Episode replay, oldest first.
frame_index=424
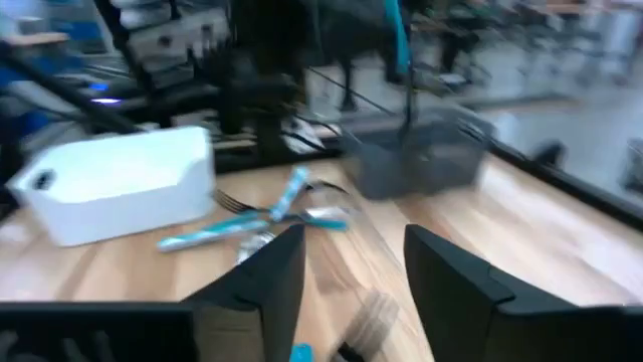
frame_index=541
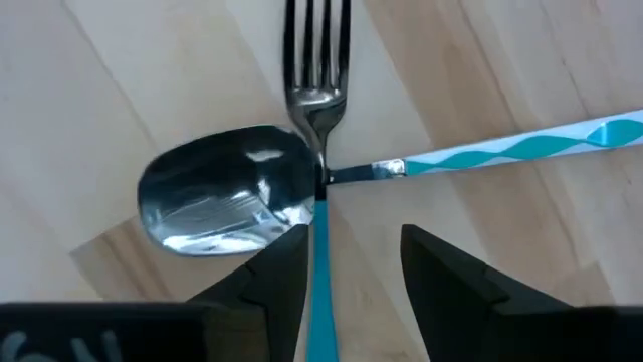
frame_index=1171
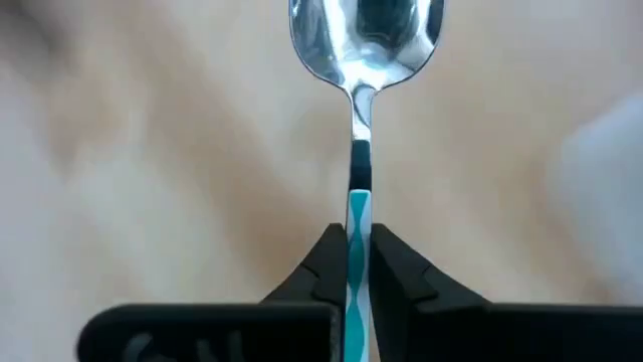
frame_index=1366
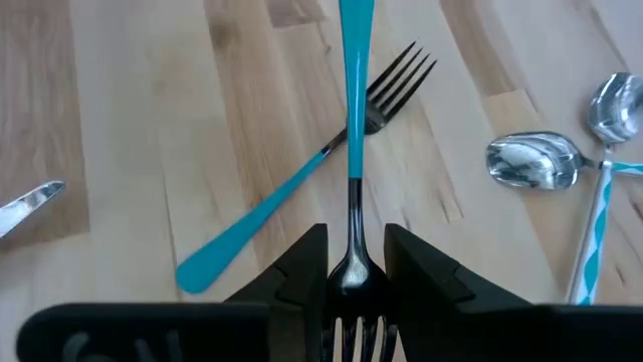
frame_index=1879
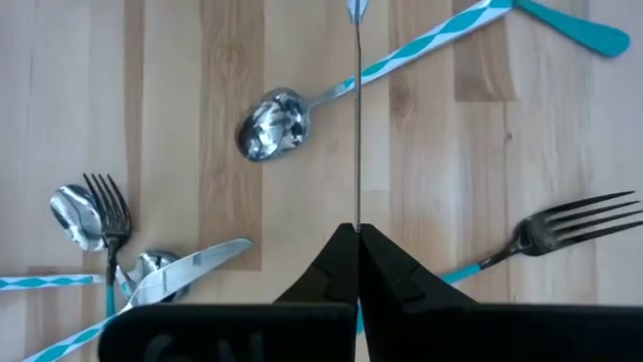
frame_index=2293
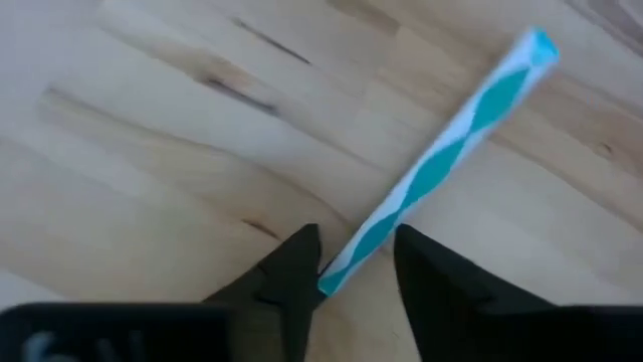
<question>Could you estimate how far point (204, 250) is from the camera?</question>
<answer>~9.9 cm.</answer>
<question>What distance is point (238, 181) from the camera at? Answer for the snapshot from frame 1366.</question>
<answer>~20.1 cm.</answer>
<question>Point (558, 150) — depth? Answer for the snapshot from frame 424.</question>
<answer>~50.5 cm.</answer>
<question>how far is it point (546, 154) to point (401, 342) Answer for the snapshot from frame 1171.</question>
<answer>~14.0 cm.</answer>
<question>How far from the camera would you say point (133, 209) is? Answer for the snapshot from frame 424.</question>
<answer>~37.0 cm.</answer>
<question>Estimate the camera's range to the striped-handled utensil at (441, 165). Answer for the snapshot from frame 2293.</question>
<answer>~10.4 cm.</answer>
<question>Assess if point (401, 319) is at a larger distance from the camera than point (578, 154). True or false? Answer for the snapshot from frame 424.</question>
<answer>False.</answer>
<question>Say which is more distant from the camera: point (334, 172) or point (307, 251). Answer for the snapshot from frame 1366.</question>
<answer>Point (334, 172).</answer>
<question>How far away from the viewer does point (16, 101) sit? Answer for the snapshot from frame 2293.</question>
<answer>~9.1 cm.</answer>
